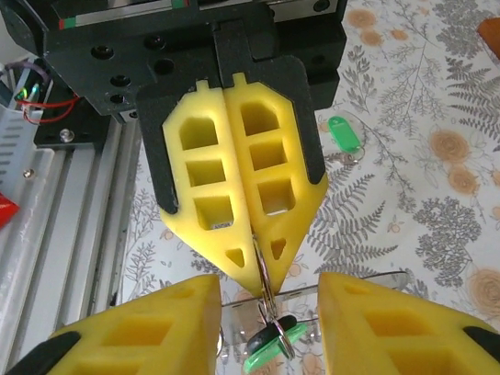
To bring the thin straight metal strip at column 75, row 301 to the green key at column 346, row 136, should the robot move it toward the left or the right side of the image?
Right.
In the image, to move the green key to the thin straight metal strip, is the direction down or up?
Down.
